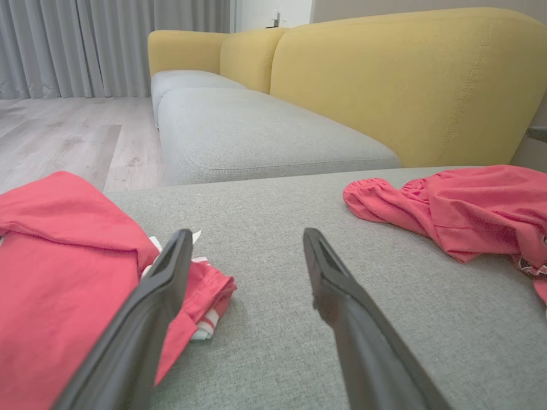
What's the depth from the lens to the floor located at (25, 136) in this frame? 162.8 centimetres
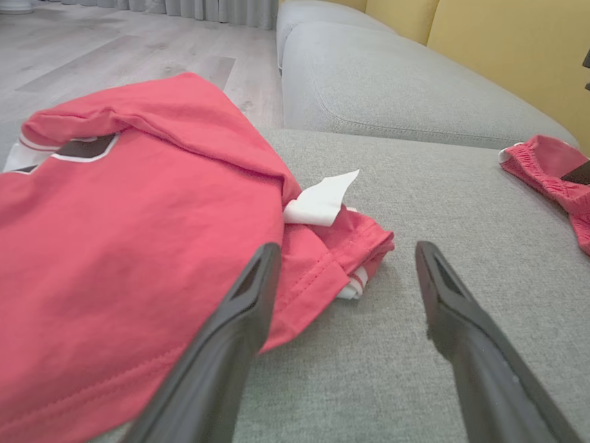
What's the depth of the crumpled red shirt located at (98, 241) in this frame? 14.0 centimetres
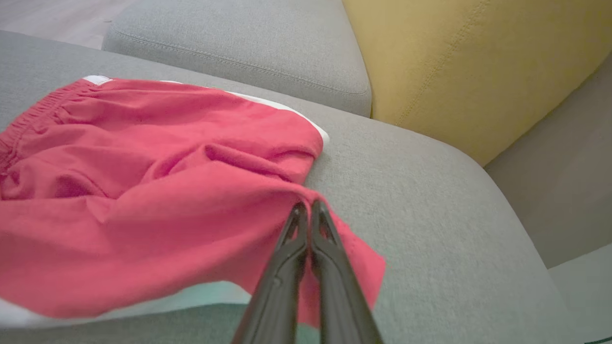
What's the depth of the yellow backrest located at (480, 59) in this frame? 40.3 centimetres
